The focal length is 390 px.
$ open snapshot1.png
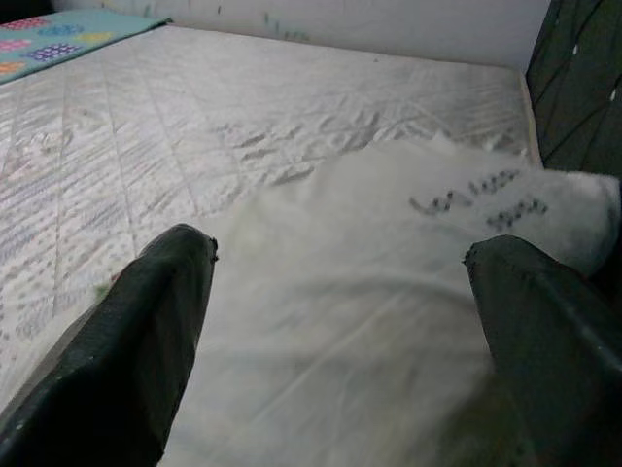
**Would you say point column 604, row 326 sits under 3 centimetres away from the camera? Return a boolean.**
False

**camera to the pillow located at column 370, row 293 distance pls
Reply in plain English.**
The pillow located at column 370, row 293 lies at roughly 27.9 centimetres from the camera.

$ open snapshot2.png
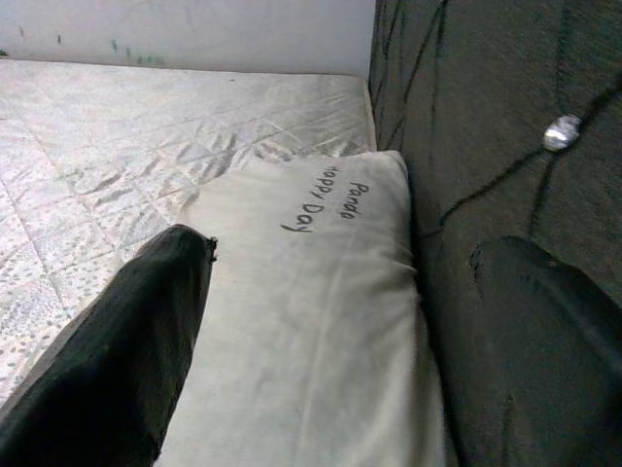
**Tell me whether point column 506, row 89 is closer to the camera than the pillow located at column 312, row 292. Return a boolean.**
True

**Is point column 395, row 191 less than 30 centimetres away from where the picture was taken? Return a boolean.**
False

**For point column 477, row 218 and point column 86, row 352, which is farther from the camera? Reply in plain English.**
Checking point column 477, row 218 against point column 86, row 352, the farther from the camera turns out to be point column 477, row 218.

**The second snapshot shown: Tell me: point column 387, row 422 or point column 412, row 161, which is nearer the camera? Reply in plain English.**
Between point column 387, row 422 and point column 412, row 161, the one closer to the camera is point column 387, row 422.

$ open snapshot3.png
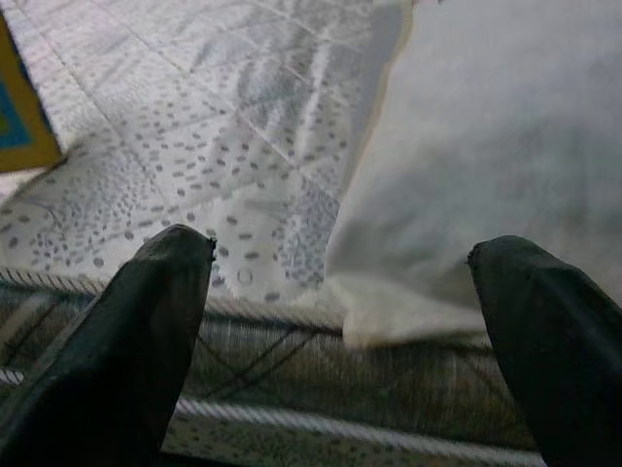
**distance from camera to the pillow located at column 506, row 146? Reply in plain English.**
The distance from the camera to the pillow located at column 506, row 146 comes out to 15.5 centimetres.

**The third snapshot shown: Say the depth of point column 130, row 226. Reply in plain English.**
From the lens, point column 130, row 226 is about 26.0 centimetres away.

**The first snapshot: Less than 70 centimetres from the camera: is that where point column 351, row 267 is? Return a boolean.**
True

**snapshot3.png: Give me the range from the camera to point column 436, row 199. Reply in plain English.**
The camera sees point column 436, row 199 at a depth of 17.2 centimetres.

